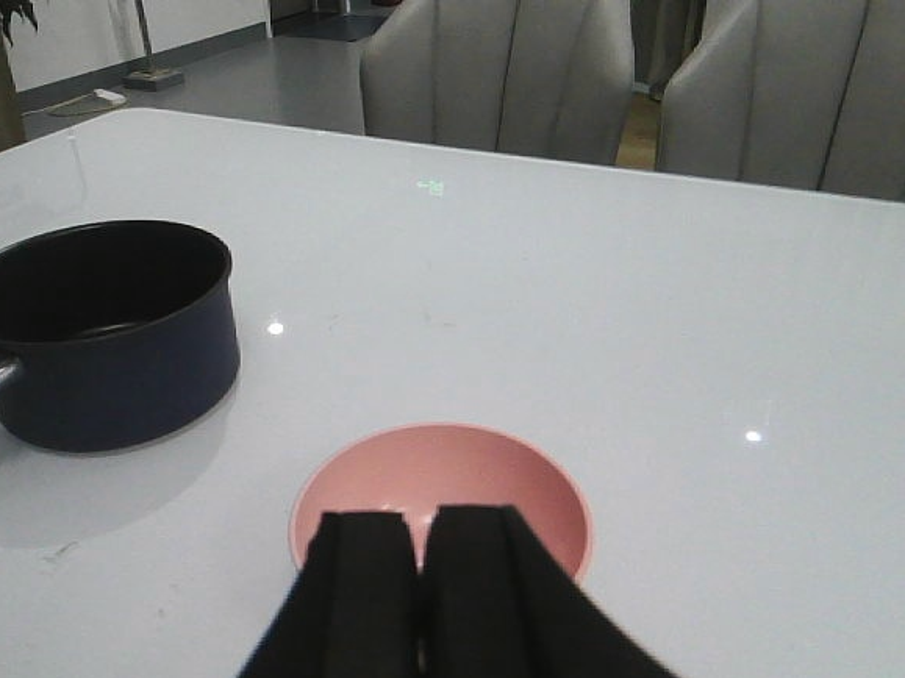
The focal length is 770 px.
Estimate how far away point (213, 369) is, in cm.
49.8
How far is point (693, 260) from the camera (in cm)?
68.3
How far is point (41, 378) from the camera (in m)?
0.43
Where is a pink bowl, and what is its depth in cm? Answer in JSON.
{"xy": [411, 469], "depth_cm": 40.2}
